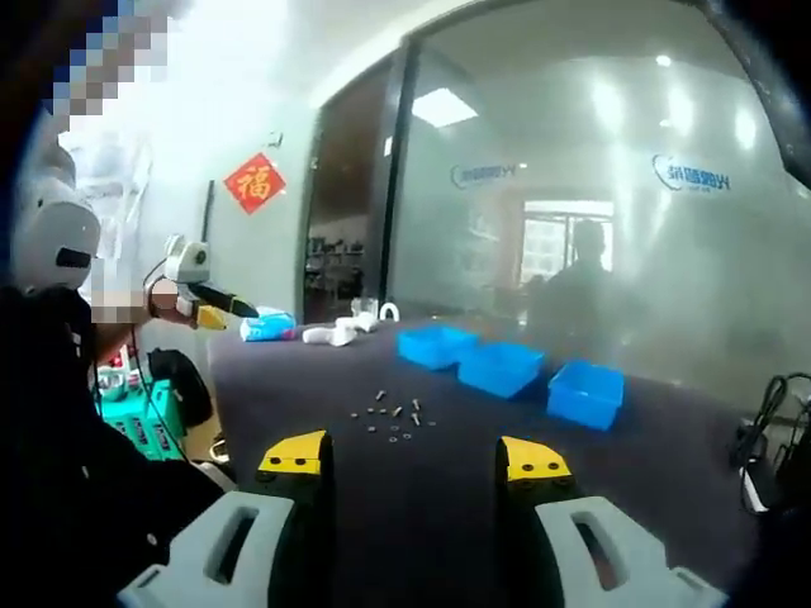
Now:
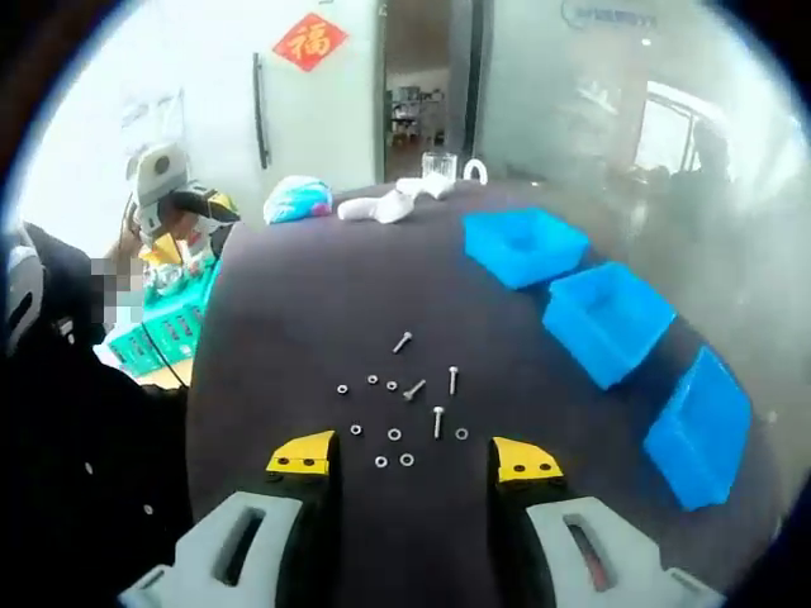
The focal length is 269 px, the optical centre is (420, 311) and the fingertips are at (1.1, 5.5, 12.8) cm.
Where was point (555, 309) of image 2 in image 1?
[463, 367]
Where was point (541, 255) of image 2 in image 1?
[451, 346]
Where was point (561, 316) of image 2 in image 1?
[469, 368]
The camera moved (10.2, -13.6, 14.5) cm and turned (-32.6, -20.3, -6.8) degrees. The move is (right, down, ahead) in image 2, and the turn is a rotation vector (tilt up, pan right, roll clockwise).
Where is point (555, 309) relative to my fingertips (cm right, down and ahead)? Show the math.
In image 1: (463, 367)
Lens distortion: small
Corrected for the turn = (463, 367) rotated by (32.6, 20.3, 6.8) degrees = (580, 217)
Parallax in y = 217 - 309 = -92 px
Pixels from centre = 217 - 311 = -94 px
Depth = (focal length * move down - pixels from centre * move ahead) / parallax = (269 * (-13.6) - (-94) * 14.5) / (-92) = (-3658.4 - (-1363)) / (-92) = -2295.4 / (-92) = 24.9 cm
Right of the camera: about 13.7 cm
Down from the camera: about -0.2 cm
From the fingertips = (right, down, depth) - fingertips = (13.7, -0.2, 24.9) - (1.1, 5.5, 12.8) = (12.6, -5.7, 12.1) cm
Between the fingers? no
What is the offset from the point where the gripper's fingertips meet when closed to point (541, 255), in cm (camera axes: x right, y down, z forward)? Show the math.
In image 1: (451, 346)
Lens distortion: too large to triangulate
Depth by eye: about 30.0 cm
Right of the camera: about 14.9 cm
Down from the camera: about -6.9 cm
From the fingertips = (right, down, depth) - fingertips = (14.9, -6.9, 30.0) - (1.1, 5.5, 12.8) = (13.8, -12.4, 17.2) cm
Between the fingers? no
